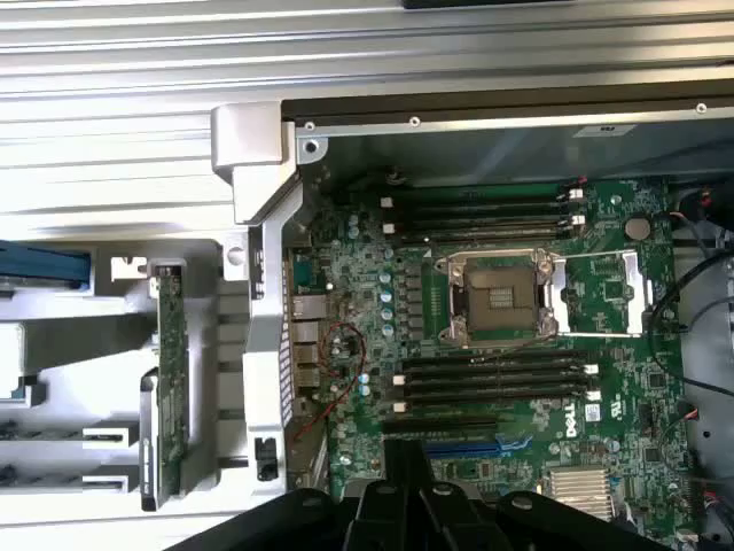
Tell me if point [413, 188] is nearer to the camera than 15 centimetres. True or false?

False

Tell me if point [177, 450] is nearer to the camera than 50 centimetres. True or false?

True

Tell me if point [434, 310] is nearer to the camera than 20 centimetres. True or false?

False

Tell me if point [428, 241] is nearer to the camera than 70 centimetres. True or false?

True

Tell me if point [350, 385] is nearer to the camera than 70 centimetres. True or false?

True

